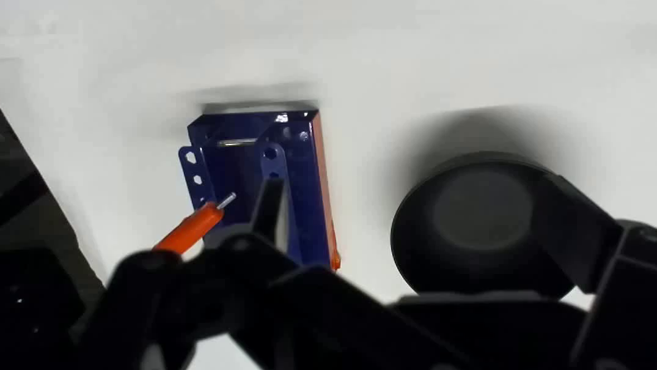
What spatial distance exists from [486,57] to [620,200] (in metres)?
0.172

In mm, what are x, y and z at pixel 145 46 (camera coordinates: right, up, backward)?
(-152, 115, -378)

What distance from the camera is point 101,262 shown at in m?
0.494

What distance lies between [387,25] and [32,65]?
31.3 cm

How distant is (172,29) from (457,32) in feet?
0.744

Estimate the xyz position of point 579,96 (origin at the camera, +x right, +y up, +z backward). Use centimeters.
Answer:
(19.6, 6.9, -34.4)

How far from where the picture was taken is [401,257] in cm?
39.7

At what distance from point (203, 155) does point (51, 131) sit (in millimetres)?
177

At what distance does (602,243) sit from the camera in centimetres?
11.6

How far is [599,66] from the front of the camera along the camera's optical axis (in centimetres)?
33.2

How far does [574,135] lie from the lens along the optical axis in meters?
0.357

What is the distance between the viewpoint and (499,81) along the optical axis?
349mm

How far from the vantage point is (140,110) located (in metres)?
0.406

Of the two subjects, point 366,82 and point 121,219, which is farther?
point 121,219

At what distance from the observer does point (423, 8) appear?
33.4cm

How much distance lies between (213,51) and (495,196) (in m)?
0.270

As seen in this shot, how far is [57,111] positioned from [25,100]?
1.24 inches

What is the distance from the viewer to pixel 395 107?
1.217 feet

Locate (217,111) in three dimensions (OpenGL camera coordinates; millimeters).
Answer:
(-97, 64, -394)

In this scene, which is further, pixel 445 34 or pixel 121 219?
pixel 121 219

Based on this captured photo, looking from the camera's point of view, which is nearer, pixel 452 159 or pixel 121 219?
pixel 452 159
